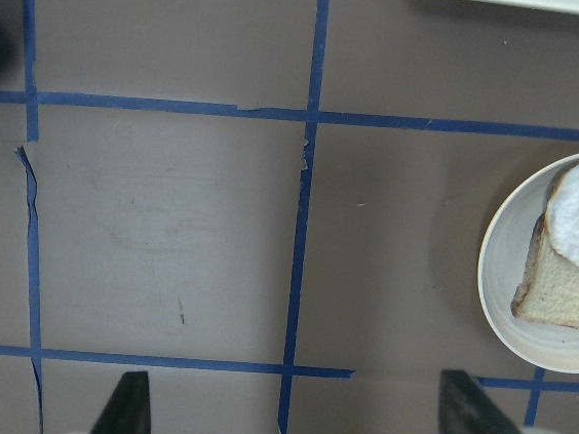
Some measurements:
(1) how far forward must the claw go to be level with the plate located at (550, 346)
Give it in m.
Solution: Approximately 0.271 m.
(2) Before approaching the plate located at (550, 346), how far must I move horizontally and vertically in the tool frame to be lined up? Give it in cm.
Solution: Go 26.0 cm right and 9.7 cm down.
